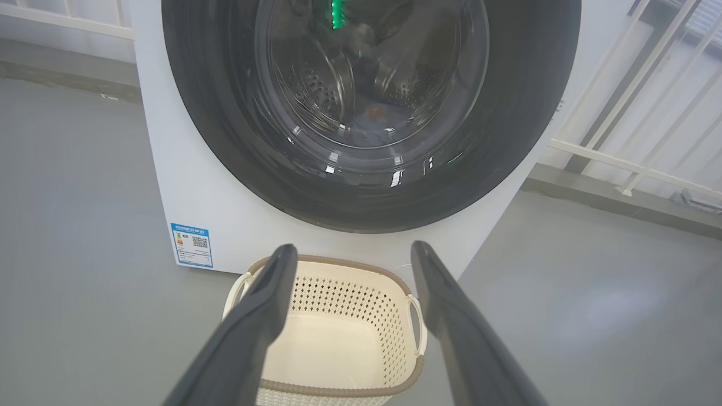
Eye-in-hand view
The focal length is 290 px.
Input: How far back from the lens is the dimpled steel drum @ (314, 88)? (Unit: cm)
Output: 41.2 centimeters
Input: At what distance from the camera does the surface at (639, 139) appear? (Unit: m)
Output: 1.246 meters
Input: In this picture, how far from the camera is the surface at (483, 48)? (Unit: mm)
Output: 343 millimeters
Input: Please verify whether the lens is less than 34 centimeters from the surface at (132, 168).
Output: No
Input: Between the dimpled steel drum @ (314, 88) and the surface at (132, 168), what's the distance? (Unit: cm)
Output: 66.1 centimeters
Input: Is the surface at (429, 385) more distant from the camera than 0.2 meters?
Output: Yes
